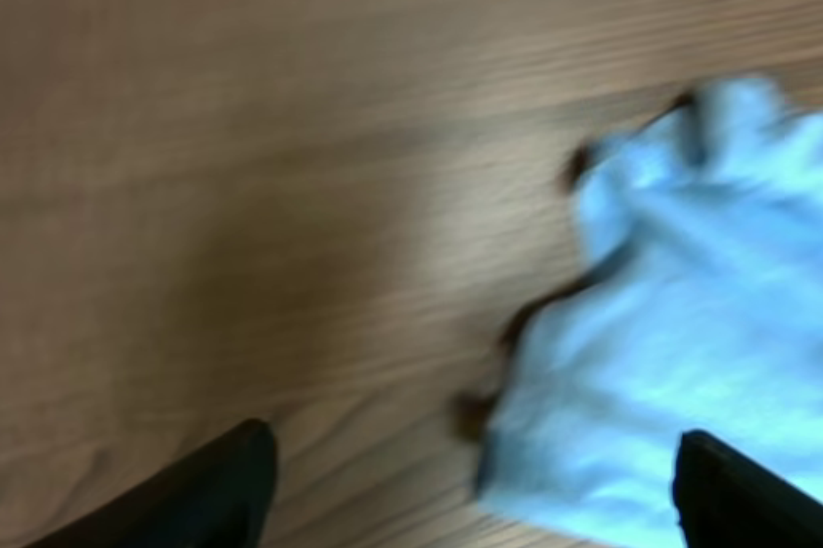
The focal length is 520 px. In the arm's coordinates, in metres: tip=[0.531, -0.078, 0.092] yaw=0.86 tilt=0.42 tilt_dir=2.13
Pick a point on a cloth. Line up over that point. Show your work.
Cloth: at (774, 326)
Spot straight below the gripper: (441, 340)
Offset right in the picture ≈ 0.111 m
Offset up in the picture ≈ 0.009 m
Picture right, in the arm's axes = (cos(yaw), sin(yaw)) = (cos(0.86), sin(0.86)) = (0.652, 0.758)
Picture up, in the arm's axes = (-sin(yaw), cos(yaw)) = (-0.758, 0.652)
Move = offset right × picture right + offset up × picture up = 0.111 × (0.652, 0.758) + 0.009 × (-0.758, 0.652) = (0.066, 0.090) m
New position = tip + move = (0.531, -0.078) + (0.066, 0.090) = (0.597, 0.012) m
Distance to move = √(0.066² + 0.090²) = 0.112 m
Already lined up (within 0.02 m)? 0.112 ≥ 0.02, so no
